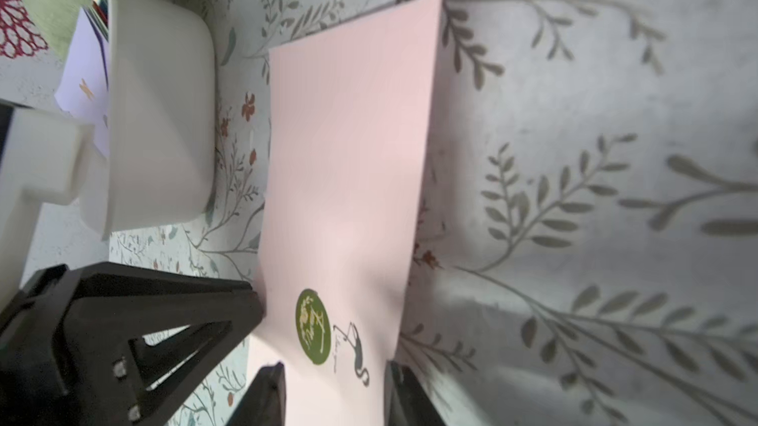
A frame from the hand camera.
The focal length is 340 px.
Lining my fingers up with the round green-gold seal takes a sideways move of 0.009 m left.
The camera sees the round green-gold seal at a depth of 0.147 m.
